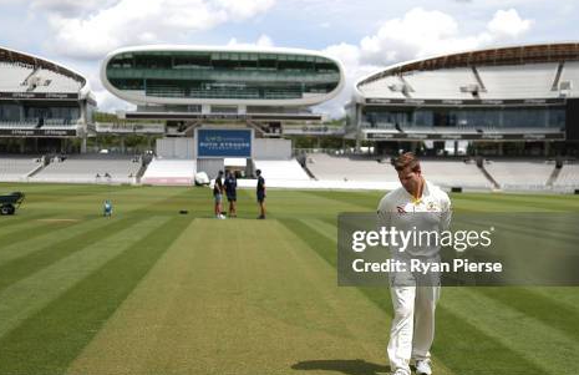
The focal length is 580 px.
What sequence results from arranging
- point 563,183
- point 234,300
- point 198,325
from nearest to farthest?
point 198,325, point 234,300, point 563,183

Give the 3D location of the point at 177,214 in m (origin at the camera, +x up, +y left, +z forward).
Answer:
(-1.17, 4.78, 24.76)

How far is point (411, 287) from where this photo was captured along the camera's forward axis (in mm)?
5846

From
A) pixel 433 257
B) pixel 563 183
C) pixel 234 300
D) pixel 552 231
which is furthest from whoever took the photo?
pixel 563 183

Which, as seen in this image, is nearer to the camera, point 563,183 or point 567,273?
point 567,273

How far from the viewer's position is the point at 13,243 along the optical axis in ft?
48.9

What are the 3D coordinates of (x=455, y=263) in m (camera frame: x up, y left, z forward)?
(-1.10, -2.41, 8.63)

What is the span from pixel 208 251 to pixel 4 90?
74861 millimetres

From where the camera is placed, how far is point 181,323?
799cm

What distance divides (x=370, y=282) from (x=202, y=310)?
3.08m

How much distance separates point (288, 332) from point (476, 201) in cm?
3559

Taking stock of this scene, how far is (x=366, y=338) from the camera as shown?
7.55 m

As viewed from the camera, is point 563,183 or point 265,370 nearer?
point 265,370

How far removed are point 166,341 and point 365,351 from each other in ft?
7.87

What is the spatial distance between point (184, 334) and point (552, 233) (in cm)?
1301

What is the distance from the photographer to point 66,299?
29.9ft

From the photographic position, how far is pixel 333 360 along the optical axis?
21.9 feet

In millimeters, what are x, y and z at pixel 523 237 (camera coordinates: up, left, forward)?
(-1301, -6135, 15580)

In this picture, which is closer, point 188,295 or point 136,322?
point 136,322

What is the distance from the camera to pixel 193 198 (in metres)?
37.2

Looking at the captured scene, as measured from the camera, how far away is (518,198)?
45.1m

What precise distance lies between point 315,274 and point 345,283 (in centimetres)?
107

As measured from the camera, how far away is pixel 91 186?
54.2 metres
